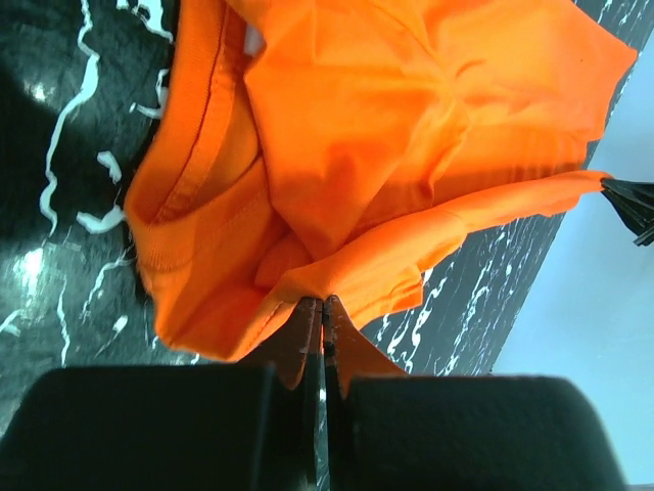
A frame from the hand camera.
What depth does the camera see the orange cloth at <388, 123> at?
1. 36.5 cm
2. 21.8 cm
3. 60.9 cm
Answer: 2
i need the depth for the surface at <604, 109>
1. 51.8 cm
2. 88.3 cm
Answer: 1
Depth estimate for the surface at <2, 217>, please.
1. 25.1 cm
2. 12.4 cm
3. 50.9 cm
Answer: 2
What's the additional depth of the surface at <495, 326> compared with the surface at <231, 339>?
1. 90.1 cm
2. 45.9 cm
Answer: 2
